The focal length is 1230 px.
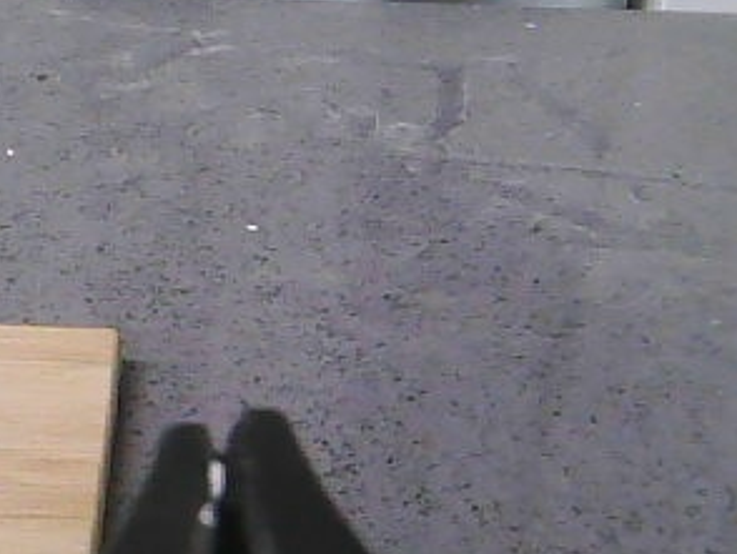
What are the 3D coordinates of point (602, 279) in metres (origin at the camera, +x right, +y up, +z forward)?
(0.088, 0.000, 0.488)

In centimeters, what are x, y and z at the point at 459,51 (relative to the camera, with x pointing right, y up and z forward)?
(4.8, 11.9, 65.5)

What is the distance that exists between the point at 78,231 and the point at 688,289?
0.765 feet

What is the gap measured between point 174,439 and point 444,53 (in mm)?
562

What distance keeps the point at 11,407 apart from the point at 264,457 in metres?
0.276

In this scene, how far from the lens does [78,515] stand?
13.04 inches

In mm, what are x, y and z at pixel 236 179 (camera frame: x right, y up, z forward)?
(-56, 41, 522)

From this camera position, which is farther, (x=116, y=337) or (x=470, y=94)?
(x=470, y=94)

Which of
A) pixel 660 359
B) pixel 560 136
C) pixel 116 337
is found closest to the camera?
pixel 116 337

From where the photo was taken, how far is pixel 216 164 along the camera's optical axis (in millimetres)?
531

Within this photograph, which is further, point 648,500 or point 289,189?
point 289,189

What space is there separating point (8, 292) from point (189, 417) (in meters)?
0.093

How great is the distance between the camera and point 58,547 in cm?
32.0

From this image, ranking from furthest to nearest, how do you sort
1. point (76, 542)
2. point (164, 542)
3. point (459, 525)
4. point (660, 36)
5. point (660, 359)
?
point (660, 36)
point (660, 359)
point (459, 525)
point (76, 542)
point (164, 542)

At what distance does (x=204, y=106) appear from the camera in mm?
575

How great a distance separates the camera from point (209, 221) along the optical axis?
0.492 m

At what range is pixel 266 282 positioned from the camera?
0.461 m

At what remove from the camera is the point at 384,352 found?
0.434 metres

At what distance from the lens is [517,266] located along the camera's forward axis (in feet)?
1.603

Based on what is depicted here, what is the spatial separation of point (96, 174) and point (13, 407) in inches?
6.74

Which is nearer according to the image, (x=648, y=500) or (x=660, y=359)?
(x=648, y=500)

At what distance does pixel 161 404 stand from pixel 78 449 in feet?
0.162

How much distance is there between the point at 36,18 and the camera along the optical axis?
64.1 centimetres
